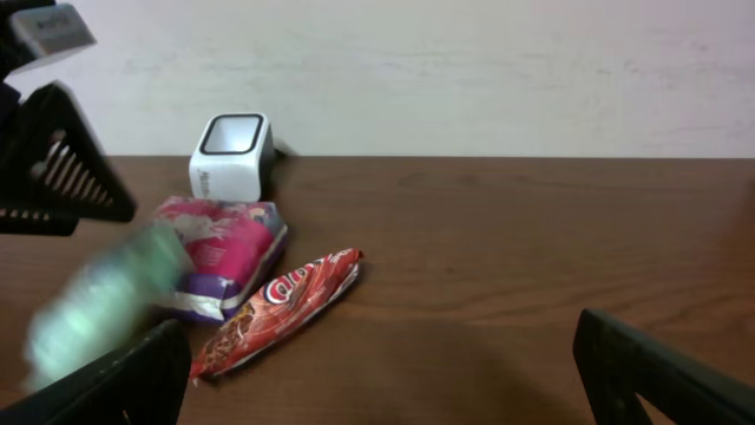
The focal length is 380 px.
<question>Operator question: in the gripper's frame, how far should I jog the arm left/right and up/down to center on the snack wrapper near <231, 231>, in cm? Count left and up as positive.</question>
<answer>12.5, -8.3</answer>
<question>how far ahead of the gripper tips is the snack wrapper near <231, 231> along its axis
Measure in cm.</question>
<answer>22.1</answer>
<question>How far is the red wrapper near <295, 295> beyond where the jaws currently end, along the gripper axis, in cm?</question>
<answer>17.5</answer>
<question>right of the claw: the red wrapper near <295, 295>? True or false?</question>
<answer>False</answer>
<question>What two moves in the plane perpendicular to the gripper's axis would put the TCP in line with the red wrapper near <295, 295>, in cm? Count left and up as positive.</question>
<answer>6.3, -11.5</answer>
